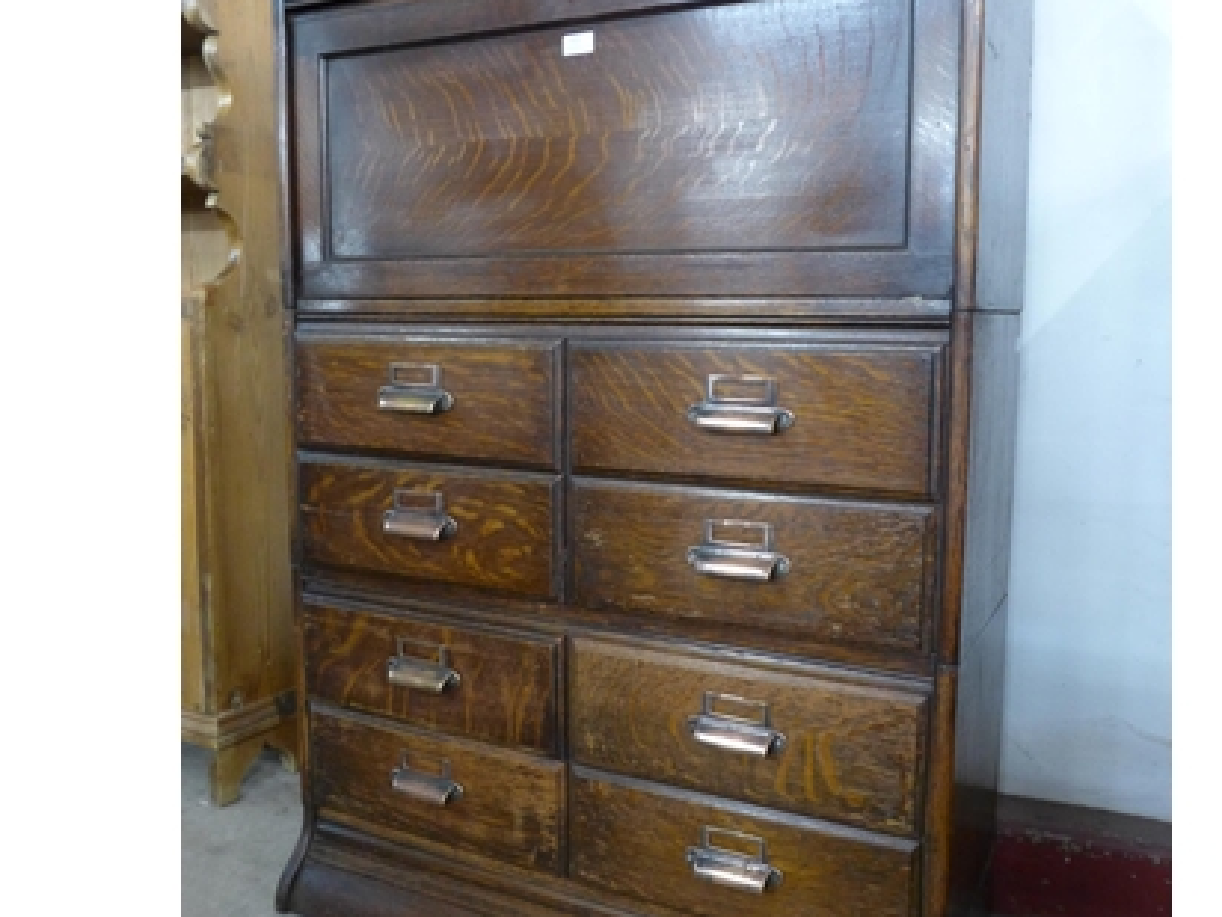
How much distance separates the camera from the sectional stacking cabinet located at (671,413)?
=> I'd say 1500 millimetres.
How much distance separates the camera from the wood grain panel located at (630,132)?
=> I'd say 1530 millimetres.
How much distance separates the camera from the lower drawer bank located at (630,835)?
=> I'd say 1584 millimetres.
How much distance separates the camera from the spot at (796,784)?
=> I'd say 1481 millimetres.
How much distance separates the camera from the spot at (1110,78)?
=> I'd say 1749 millimetres.
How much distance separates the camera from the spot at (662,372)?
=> I'd say 1502 millimetres.
